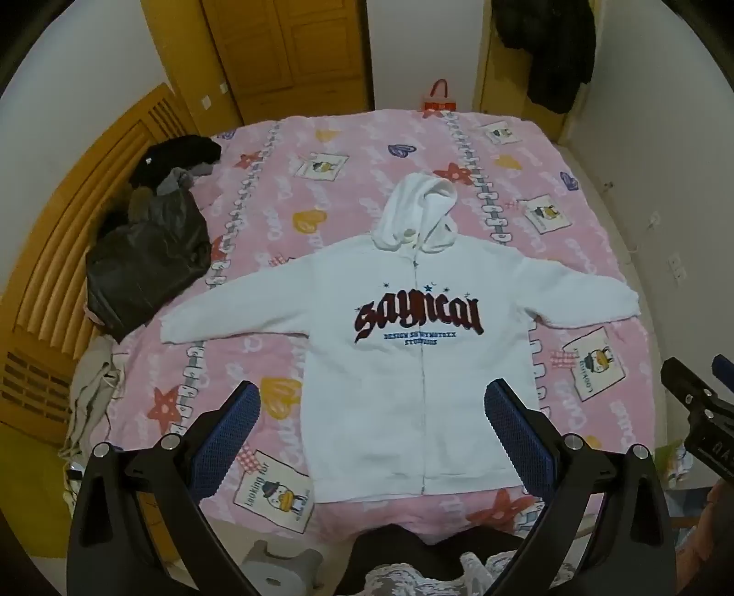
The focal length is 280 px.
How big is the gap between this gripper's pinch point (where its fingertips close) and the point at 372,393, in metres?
0.52

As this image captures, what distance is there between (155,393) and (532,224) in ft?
4.31

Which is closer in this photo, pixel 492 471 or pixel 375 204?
pixel 492 471

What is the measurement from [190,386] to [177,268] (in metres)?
0.42

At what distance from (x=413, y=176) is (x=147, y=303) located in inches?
39.69

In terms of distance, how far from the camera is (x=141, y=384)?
2.148ft

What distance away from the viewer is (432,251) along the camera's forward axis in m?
0.78

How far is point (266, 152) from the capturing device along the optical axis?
1.13 meters

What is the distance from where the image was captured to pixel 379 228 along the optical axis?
83.4 cm

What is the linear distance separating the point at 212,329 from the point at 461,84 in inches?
86.56

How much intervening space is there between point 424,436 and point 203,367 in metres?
0.61

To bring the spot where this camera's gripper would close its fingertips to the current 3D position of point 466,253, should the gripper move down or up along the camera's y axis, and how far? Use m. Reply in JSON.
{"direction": "up", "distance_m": 0.177}

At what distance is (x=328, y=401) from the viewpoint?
0.62 meters

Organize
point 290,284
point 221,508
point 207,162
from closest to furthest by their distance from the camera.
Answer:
point 221,508 < point 290,284 < point 207,162

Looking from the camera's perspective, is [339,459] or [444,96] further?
[444,96]

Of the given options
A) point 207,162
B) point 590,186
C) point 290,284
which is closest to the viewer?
point 290,284

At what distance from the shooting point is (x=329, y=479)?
53.8 centimetres

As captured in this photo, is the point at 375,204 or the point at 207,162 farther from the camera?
the point at 207,162

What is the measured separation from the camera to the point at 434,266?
755 millimetres

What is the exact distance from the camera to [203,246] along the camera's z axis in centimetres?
87.8

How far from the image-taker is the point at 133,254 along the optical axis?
73.5 centimetres

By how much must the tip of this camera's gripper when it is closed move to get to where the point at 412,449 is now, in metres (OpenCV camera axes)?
(0.095, 0.286, 0.428)

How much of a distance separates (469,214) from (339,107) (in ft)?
5.01

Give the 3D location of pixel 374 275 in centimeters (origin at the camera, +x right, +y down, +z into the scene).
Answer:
(1.4, -7.5, 76.0)

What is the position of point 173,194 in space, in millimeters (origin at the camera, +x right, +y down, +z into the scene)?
(-770, -431, 854)

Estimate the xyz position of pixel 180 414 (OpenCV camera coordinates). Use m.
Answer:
(-0.527, 0.311, 0.616)

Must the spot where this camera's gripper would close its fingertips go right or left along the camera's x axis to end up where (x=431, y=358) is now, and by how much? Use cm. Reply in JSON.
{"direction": "right", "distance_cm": 14.6}
